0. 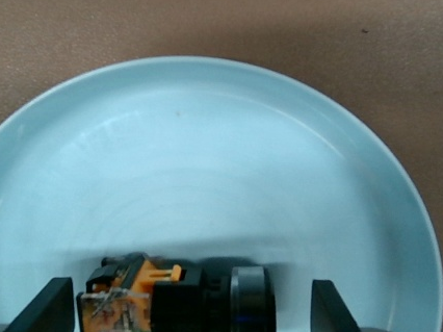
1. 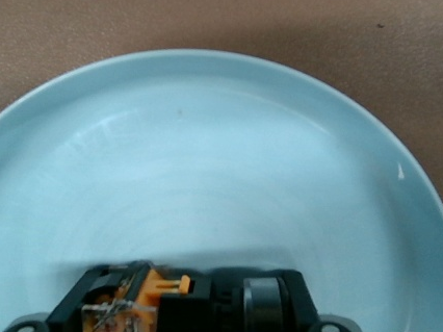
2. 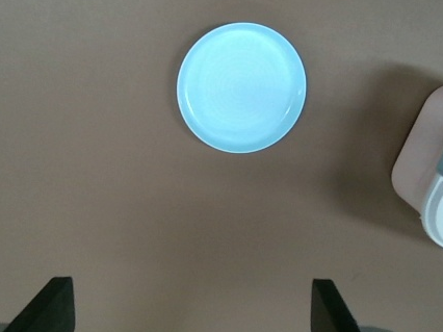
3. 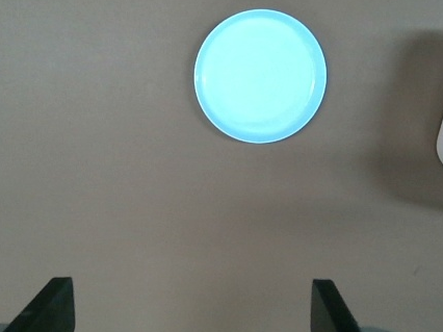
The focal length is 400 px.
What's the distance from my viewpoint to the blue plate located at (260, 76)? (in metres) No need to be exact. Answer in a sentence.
The blue plate located at (260, 76) sits about 0.57 metres away.
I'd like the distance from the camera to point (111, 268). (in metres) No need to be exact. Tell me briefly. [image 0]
About 0.15 metres from the camera.
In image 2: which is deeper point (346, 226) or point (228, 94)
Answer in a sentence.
It would be point (346, 226).
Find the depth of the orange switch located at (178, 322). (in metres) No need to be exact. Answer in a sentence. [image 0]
Its depth is about 0.14 metres.
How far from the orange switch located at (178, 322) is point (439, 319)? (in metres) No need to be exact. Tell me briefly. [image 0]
~0.09 metres
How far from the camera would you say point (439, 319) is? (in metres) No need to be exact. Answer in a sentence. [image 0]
The depth is 0.15 metres.
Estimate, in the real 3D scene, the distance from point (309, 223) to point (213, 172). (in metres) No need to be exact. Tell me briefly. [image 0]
Approximately 0.04 metres.
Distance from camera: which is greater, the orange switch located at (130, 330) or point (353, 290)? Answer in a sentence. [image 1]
It would be point (353, 290).
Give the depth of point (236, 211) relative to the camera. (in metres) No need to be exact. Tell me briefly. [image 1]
About 0.14 metres from the camera.
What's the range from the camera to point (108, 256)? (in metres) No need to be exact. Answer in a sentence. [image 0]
Its depth is about 0.16 metres.
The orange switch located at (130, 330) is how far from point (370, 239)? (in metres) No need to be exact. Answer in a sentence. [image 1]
I get 0.09 metres.
